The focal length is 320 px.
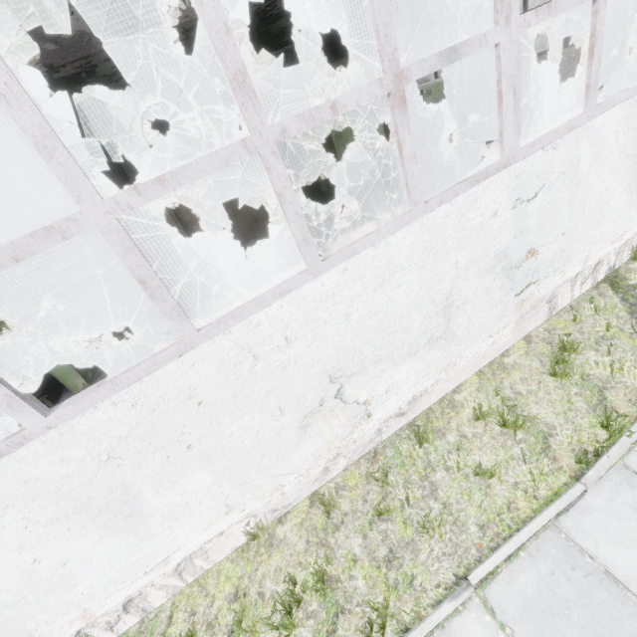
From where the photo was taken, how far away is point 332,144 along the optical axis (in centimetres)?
1080

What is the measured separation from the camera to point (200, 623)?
3510 millimetres

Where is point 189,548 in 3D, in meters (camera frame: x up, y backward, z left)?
(-2.66, -3.67, 1.49)

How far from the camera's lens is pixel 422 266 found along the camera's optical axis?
3592 mm

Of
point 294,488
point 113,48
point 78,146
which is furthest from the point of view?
point 78,146

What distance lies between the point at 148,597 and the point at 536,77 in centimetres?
1636

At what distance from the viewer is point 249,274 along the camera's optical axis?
8000 millimetres

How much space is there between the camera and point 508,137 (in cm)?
348

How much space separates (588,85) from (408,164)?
2.70 meters

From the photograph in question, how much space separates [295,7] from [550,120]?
396 inches

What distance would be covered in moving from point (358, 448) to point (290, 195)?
334 cm

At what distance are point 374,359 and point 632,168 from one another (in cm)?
480

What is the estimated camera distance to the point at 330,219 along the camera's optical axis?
42.9 feet

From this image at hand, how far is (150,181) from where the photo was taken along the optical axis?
7.37ft

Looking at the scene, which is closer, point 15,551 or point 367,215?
point 15,551

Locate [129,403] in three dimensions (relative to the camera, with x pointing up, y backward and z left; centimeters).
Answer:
(-73, -274, 162)

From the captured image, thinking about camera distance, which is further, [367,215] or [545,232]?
[367,215]

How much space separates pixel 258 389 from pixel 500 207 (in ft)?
11.4

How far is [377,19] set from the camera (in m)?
2.48

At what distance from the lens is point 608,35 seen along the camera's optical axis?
29.0 ft

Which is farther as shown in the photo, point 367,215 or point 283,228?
point 367,215

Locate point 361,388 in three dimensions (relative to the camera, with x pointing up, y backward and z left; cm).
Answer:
(-86, -391, -53)

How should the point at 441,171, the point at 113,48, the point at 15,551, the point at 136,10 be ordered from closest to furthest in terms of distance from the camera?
the point at 15,551 → the point at 136,10 → the point at 113,48 → the point at 441,171
